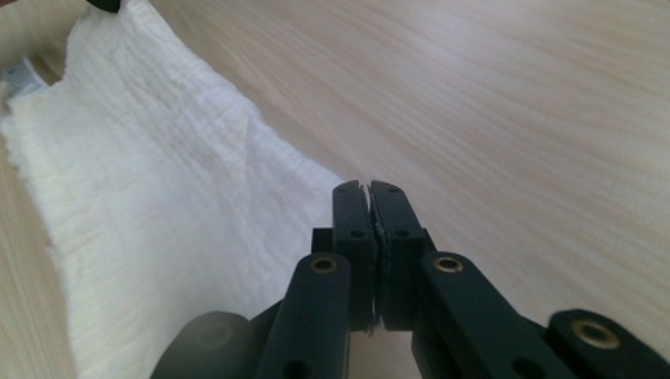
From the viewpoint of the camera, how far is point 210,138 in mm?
209

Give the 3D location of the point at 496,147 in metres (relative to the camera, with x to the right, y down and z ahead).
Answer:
(0.085, -0.022, 0.178)

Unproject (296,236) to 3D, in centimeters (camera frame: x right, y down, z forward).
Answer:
(-1.8, 2.2, 16.9)

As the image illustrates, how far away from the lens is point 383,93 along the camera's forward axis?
8.35 inches

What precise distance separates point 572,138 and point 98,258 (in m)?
0.252

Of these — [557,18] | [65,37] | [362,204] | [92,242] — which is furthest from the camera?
[65,37]

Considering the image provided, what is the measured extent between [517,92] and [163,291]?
8.50 inches

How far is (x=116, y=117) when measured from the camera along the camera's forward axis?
23.2 cm

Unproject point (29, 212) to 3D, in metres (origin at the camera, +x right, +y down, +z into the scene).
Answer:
(-0.179, 0.013, 0.200)

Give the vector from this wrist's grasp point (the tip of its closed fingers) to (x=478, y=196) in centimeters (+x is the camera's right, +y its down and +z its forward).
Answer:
(6.0, -0.5, 5.2)

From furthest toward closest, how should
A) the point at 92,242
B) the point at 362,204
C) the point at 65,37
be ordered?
1. the point at 65,37
2. the point at 92,242
3. the point at 362,204

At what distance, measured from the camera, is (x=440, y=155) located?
7.09 inches

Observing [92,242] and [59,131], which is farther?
[59,131]

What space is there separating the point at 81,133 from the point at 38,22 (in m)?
0.200

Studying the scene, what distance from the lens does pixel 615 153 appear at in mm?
165

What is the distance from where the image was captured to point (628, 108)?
0.179 m

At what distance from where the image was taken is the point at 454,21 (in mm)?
242

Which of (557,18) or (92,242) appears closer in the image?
(92,242)

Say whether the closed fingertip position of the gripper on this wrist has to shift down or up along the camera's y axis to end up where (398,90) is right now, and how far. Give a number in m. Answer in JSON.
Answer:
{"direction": "up", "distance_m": 0.070}

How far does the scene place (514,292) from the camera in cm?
13.8

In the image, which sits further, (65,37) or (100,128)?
(65,37)

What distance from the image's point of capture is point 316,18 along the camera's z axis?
27.0 centimetres

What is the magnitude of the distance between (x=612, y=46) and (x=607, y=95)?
44 millimetres

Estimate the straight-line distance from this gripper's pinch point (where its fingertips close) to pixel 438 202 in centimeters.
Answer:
6.7

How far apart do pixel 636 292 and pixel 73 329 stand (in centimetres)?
23.9

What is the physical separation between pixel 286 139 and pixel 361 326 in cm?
13.9

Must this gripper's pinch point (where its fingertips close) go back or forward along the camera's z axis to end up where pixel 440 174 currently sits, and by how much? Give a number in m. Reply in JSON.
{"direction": "forward", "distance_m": 0.062}
